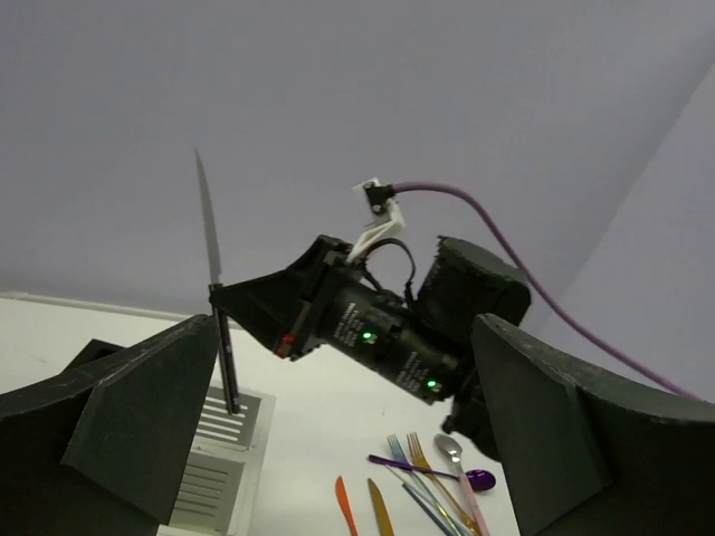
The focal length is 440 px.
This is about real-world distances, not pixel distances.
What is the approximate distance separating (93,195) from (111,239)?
0.250ft

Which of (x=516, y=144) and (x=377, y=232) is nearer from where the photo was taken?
(x=377, y=232)

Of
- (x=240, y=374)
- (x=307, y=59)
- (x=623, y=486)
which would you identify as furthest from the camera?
(x=240, y=374)

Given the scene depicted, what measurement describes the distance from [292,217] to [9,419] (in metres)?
0.724

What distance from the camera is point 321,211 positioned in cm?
78.1

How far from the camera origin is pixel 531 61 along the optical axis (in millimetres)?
740

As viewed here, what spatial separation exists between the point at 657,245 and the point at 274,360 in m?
0.796

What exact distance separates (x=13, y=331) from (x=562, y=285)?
1.077m

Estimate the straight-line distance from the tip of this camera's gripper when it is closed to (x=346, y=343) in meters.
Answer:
0.176

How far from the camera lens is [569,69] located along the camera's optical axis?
0.766 m

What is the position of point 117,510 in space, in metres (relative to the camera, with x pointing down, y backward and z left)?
(0.049, -0.089, 0.050)

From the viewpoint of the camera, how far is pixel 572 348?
3.401ft

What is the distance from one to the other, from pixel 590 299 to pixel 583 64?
513mm

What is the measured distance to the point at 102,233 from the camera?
2.284 feet

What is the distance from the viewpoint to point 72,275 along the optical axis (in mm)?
717

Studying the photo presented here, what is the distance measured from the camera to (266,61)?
0.629m

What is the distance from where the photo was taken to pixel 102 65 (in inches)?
22.65

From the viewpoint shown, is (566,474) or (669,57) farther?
(669,57)

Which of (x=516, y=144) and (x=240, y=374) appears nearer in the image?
(x=240, y=374)

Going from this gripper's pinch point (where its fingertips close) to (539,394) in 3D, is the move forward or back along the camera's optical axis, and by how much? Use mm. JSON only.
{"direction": "back", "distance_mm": 56}

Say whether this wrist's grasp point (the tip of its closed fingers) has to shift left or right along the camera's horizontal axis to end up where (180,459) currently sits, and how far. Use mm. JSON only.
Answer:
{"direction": "left", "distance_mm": 43}

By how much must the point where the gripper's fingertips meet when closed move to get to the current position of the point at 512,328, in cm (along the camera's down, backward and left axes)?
(-0.1, 2.5, -4.9)

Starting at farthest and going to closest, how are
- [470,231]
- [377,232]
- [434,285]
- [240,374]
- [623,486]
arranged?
[470,231] > [240,374] > [377,232] > [434,285] > [623,486]

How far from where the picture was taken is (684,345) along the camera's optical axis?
813 mm

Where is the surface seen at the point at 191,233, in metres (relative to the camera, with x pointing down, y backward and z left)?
(-0.069, -0.739, 0.287)

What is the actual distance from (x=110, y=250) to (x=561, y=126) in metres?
0.836

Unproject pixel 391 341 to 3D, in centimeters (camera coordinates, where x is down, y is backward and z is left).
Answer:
(4.8, -31.2, -2.2)
